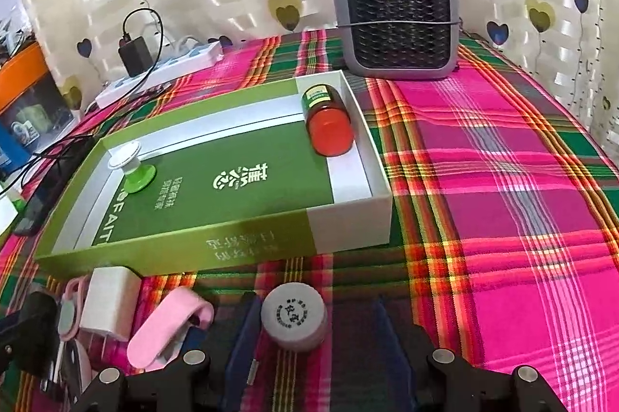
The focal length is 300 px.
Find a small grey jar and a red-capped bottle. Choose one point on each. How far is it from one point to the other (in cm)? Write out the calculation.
Small grey jar: at (294, 316), depth ≈ 11.6 cm
Red-capped bottle: at (328, 119), depth ≈ 17.7 cm
Gap in the image plane ≈ 10.5 cm
Depth gap = 17.7 - 11.6 = 6.1 cm
Total distance = √(gap in the image plane² + depth gap²) = √(10.5² + 6.1²) = 12.1 cm
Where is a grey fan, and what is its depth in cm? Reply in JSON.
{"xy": [397, 14], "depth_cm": 20.8}
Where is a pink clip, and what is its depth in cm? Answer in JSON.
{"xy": [168, 326], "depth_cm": 11.4}
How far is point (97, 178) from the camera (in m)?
0.223
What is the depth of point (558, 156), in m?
0.170
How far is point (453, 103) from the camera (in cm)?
22.8
